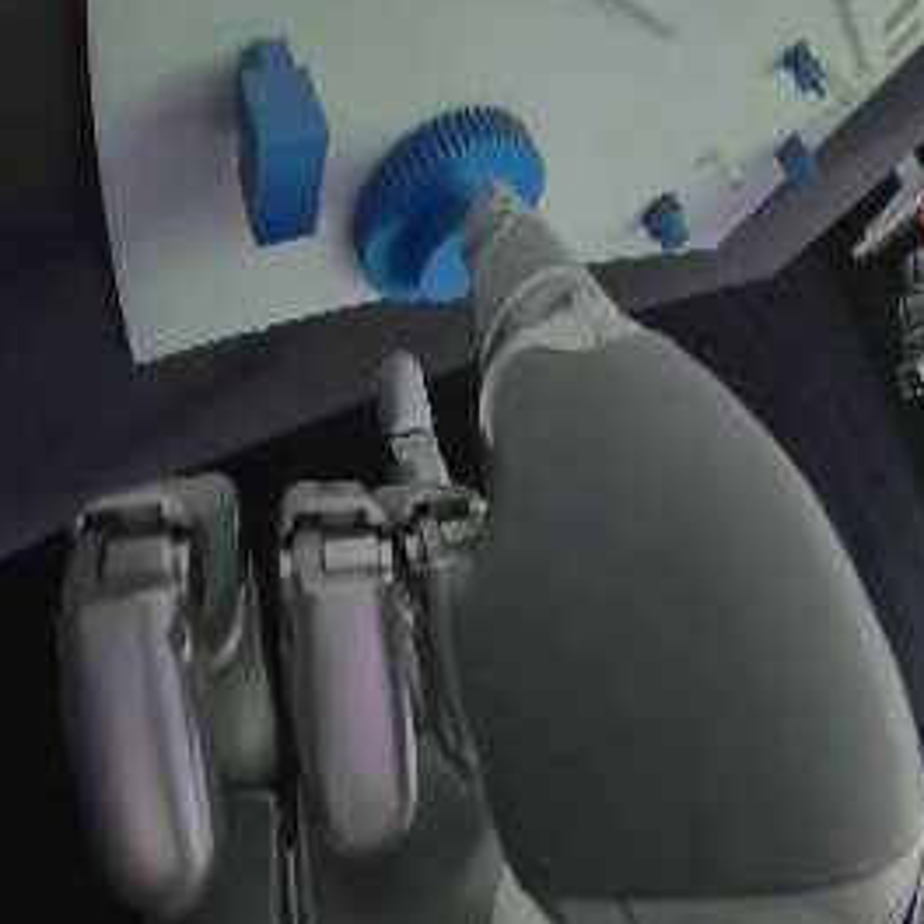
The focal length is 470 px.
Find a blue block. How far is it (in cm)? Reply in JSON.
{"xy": [278, 138], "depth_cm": 6.3}
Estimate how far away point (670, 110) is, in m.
0.165
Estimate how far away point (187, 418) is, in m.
0.158
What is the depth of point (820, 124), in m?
0.252
